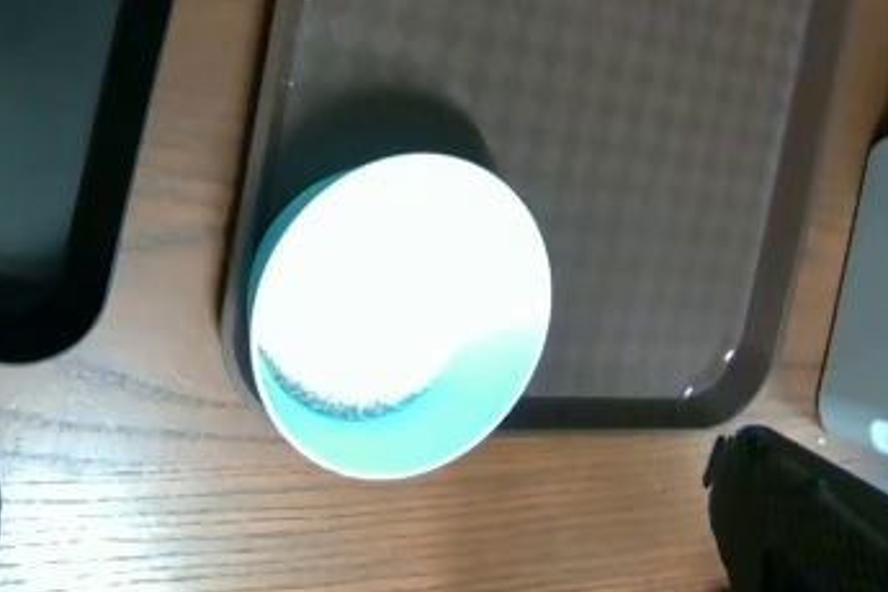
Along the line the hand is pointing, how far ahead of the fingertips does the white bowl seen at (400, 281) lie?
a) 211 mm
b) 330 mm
a
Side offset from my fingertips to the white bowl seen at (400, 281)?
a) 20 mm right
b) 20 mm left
a
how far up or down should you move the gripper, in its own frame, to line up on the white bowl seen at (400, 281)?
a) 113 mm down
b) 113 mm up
a
